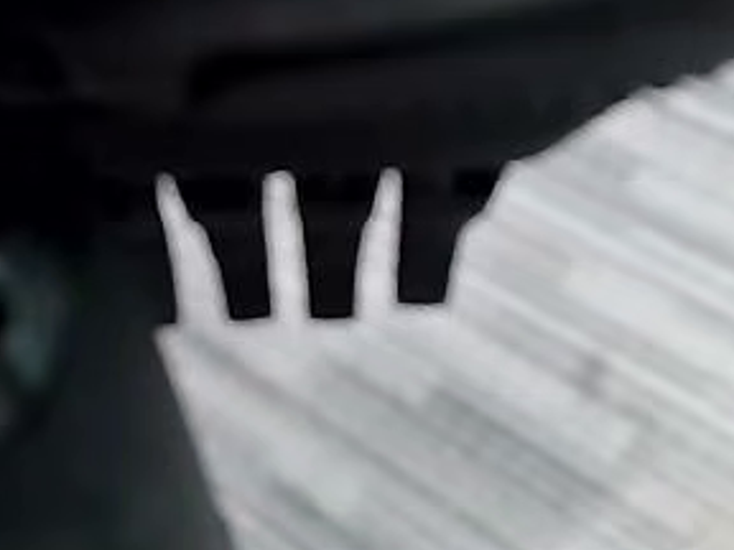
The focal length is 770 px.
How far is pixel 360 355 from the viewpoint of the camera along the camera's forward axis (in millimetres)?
587

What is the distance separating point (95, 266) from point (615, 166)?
62.2 centimetres

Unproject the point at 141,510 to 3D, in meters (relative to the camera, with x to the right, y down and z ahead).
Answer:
(-0.023, 0.024, 0.077)

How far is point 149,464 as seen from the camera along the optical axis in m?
0.077

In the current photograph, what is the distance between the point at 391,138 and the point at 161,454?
0.040 m

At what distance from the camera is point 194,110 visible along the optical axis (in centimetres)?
6.4

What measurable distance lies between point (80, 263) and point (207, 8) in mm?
26

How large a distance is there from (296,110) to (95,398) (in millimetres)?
32

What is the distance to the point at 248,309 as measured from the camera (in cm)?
11.4

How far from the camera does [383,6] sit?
2.18 inches

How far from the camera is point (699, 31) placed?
6.0 cm

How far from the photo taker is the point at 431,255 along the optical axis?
10.6cm

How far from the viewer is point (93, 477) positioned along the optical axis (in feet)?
0.232

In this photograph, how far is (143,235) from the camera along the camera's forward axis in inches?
3.09

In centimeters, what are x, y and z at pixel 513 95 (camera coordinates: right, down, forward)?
(1.2, -1.5, 6.4)

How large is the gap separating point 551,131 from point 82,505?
55 mm

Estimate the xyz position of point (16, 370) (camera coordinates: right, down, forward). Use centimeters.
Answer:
(-2.9, 0.8, 6.1)
